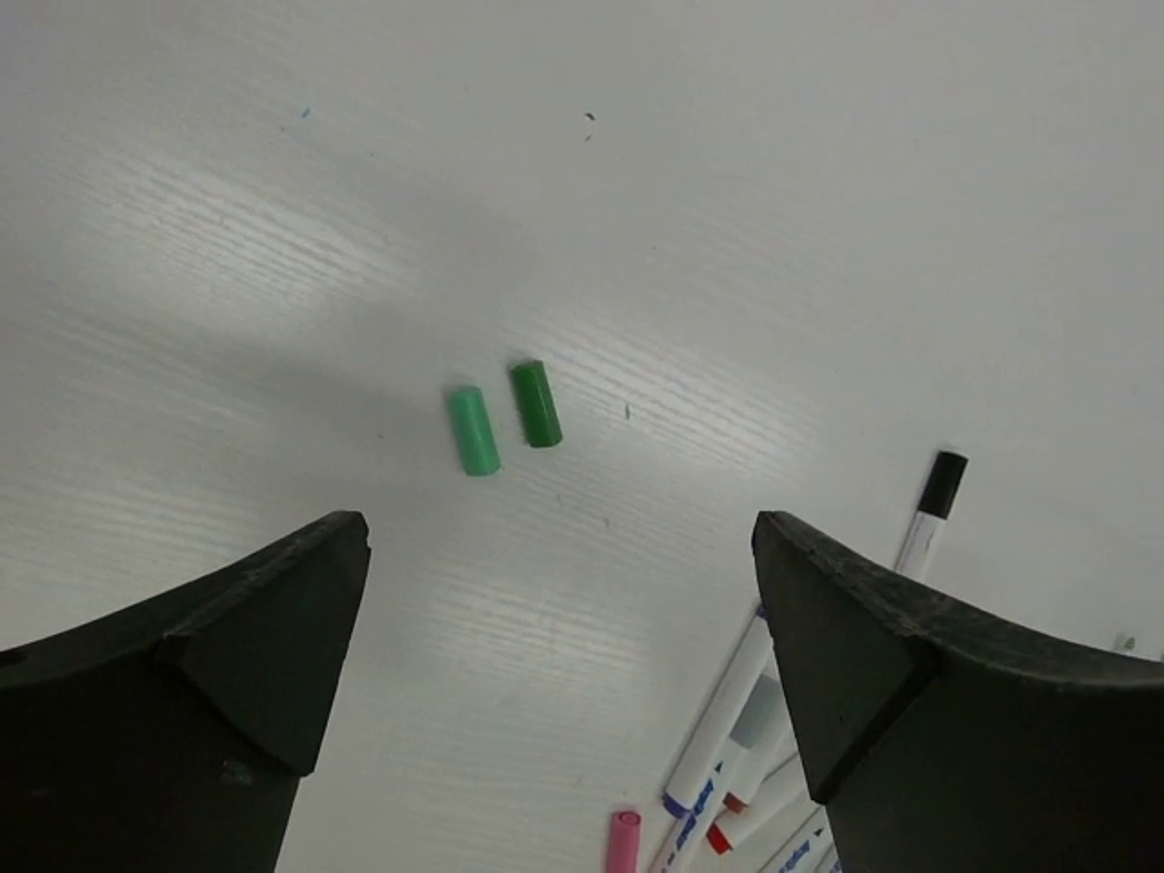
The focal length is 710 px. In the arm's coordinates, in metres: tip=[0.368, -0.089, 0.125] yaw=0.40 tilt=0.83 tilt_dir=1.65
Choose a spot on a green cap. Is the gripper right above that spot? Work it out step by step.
Green cap: at (466, 401)
Where the gripper would land: (471, 461)
Gap right in the image ≈ -0.002 m
Gap up in the image ≈ 0.021 m
Image right, in the arm's axes = (cos(yaw), sin(yaw)) = (cos(0.40), sin(0.40)) = (0.921, 0.389)
Image up, in the arm's axes = (-sin(yaw), cos(yaw)) = (-0.389, 0.921)
Move = gap right · image right + gap up · image up = -0.002 · (0.921, 0.389) + 0.021 · (-0.389, 0.921) = (-0.010, 0.019) m
Target = tip + move = (0.368, -0.089) + (-0.010, 0.019) = (0.358, -0.070) m
Distance to move = √((-0.010)² + 0.019²) = 0.021 m
Lined up (within 0.02 m)? 0.021 ≥ 0.02, so no
